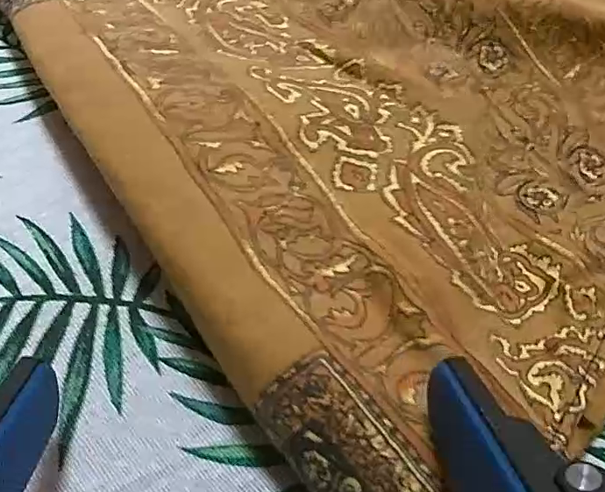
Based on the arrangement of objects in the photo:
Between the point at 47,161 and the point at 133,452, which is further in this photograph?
the point at 47,161

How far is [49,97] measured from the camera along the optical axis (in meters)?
0.194

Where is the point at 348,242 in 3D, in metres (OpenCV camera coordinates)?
(0.013, -0.001, 0.149)

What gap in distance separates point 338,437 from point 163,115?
0.114m

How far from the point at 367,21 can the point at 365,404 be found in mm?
184

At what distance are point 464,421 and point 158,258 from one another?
9.0 centimetres

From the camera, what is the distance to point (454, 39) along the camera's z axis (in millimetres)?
234

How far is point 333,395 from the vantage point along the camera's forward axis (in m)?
0.118

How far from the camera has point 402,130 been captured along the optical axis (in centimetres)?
19.1

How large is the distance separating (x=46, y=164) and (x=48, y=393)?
0.319 ft

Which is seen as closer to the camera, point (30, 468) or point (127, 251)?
point (30, 468)

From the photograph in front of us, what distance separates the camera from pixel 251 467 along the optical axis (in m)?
0.127

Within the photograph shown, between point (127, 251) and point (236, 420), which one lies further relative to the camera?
point (127, 251)

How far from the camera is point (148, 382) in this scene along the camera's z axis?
13.5 cm

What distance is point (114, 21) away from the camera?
0.670 feet

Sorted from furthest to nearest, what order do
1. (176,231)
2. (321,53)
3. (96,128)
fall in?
(321,53) → (96,128) → (176,231)

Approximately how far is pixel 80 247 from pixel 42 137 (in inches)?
2.17

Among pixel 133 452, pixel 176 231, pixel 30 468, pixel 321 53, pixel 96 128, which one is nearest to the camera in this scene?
pixel 30 468

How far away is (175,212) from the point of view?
0.147 m

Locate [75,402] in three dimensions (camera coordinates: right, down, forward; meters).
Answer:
(-0.056, 0.040, 0.125)

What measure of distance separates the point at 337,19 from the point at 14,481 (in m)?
0.225

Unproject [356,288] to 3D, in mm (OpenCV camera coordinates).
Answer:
(14, 11, 139)

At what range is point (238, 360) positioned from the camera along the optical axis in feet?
0.417
